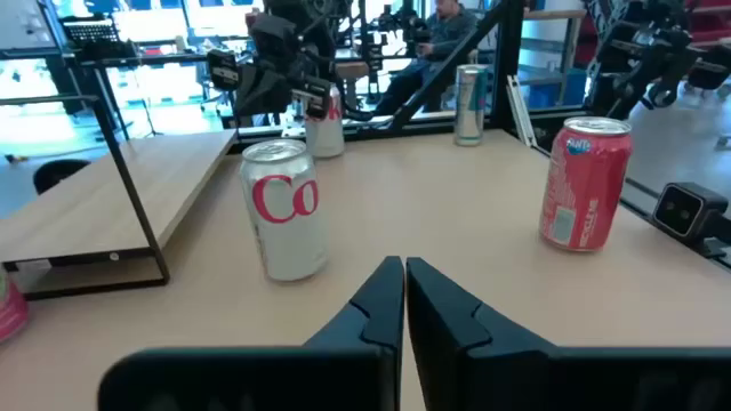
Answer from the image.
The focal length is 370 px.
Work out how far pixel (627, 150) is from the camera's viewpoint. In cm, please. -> Approximately 33.4cm
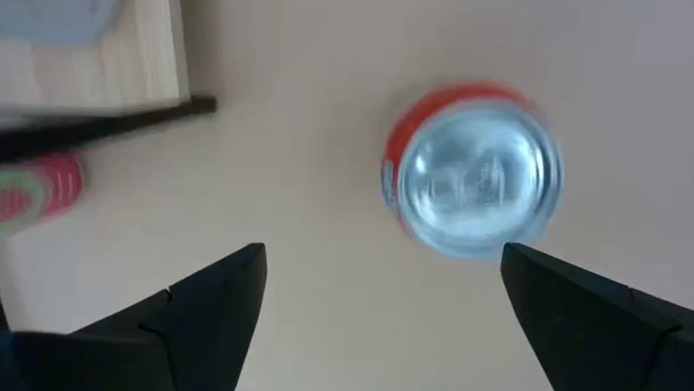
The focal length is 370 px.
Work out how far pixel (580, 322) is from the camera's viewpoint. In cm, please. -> Approximately 7.5cm
